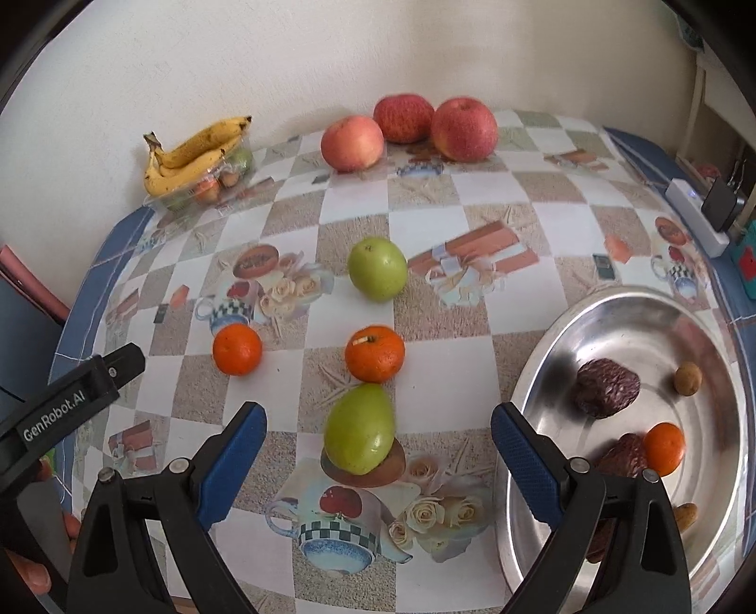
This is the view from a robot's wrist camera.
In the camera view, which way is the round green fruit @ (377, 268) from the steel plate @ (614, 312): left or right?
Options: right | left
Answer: left
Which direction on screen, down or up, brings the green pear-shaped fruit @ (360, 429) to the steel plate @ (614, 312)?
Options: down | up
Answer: up
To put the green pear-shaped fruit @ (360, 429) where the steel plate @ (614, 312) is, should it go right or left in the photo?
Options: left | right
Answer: right
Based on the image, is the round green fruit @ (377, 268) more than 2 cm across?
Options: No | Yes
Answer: Yes
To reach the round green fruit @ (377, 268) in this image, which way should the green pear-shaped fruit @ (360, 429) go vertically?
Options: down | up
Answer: up
